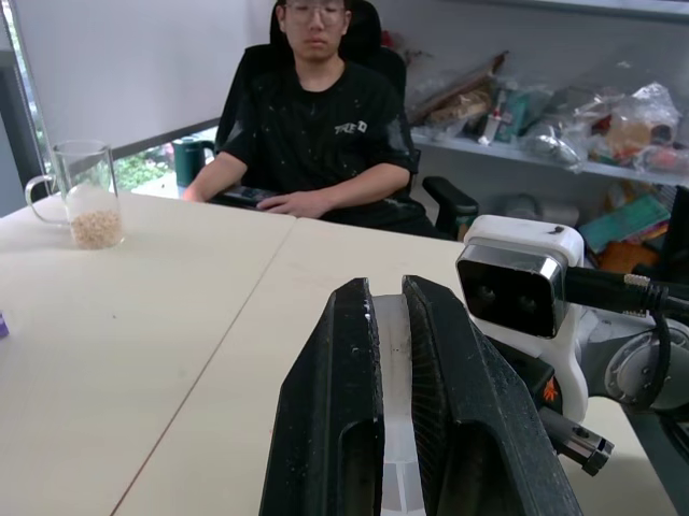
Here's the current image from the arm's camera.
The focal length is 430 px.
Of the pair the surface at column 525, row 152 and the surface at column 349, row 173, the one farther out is the surface at column 525, row 152.
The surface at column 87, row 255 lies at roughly 518 mm from the camera.
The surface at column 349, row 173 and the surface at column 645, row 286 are 940 mm apart.
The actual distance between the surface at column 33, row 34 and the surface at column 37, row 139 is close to 189 mm.
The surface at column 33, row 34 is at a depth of 775 mm.
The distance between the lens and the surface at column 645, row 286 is 153 mm.
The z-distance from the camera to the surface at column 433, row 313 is 78 mm.
